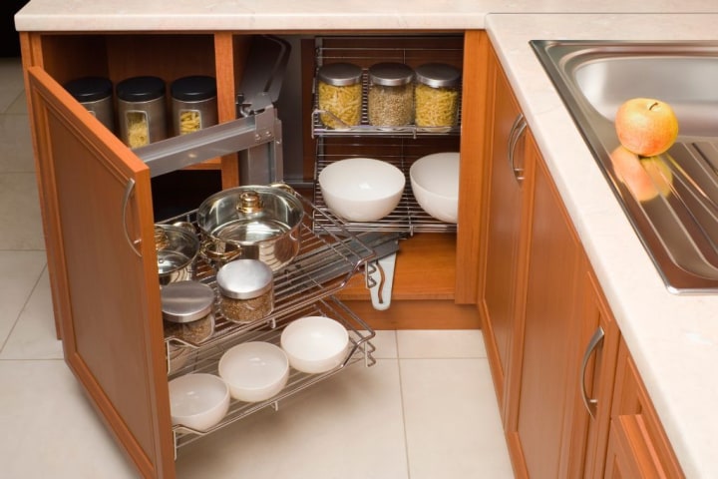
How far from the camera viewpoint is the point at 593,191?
4.65 feet

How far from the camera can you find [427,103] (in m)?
2.48

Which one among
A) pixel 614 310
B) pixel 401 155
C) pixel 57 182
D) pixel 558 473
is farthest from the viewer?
pixel 401 155

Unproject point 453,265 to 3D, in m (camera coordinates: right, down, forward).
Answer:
(0.24, 0.07, 2.61)

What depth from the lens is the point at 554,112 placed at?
1.67m

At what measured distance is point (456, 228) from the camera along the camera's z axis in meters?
2.53

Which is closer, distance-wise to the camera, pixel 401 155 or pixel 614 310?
pixel 614 310

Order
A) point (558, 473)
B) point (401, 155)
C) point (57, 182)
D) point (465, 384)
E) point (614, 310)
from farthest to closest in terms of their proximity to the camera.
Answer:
point (401, 155) > point (465, 384) > point (57, 182) > point (558, 473) > point (614, 310)

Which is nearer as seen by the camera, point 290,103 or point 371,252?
point 371,252

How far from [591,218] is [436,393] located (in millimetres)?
1119

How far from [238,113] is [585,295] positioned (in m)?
1.17

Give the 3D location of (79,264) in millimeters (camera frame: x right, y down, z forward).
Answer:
(-556, 51, 2021)

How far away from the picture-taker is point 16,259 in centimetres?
292

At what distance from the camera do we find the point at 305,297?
2201mm

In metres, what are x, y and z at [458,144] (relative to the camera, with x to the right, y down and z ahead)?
(0.28, -0.26, 2.82)

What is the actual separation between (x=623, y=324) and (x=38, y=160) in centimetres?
152

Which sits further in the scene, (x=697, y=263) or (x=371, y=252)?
(x=371, y=252)

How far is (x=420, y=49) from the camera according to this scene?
272cm

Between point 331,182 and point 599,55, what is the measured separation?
2.77 ft

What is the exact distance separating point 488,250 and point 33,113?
3.46 feet

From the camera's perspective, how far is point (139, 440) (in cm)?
198

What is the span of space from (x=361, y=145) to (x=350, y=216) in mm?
440

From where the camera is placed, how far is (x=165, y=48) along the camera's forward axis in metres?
2.65
